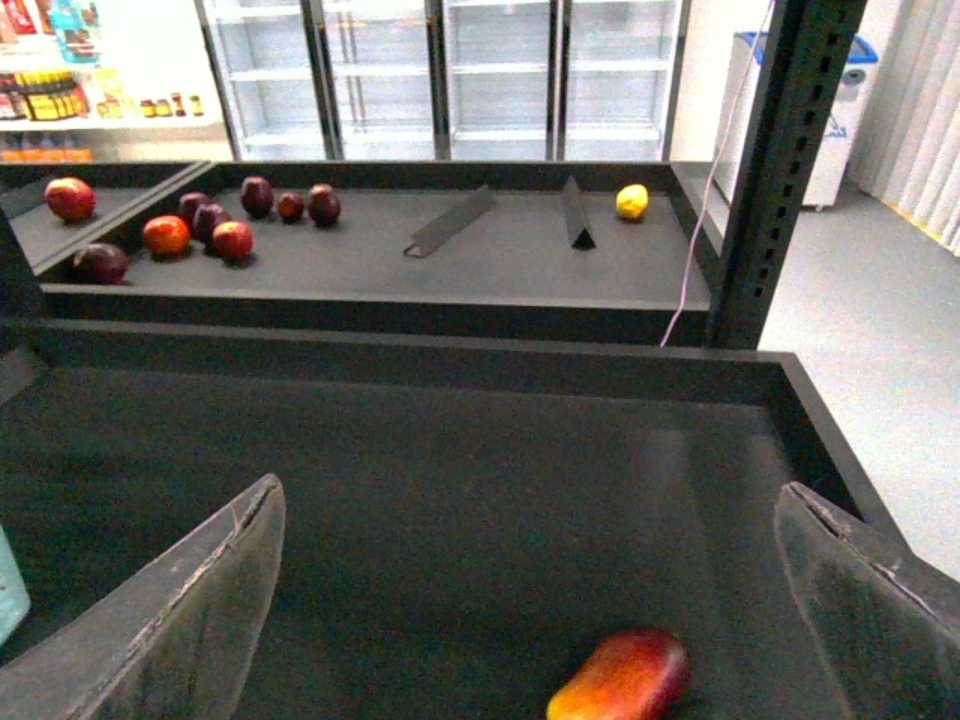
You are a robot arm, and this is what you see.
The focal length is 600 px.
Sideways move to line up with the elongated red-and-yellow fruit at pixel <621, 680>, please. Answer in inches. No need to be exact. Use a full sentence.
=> I need to move sideways to line up with the elongated red-and-yellow fruit at pixel <621, 680>, and the move is 4 in to the right.
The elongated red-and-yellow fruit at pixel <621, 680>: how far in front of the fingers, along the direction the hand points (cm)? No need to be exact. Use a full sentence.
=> The forward offset of the elongated red-and-yellow fruit at pixel <621, 680> from the gripper's fingertips along the gripper's axis is 18 cm.
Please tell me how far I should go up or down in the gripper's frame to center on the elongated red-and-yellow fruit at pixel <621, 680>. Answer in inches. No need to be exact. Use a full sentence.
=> In the gripper frame, the vertical correction needed to align with the elongated red-and-yellow fruit at pixel <621, 680> is 14 in down.
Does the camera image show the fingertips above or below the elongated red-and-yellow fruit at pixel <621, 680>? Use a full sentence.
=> The fingertips appear above the elongated red-and-yellow fruit at pixel <621, 680> in the camera image.
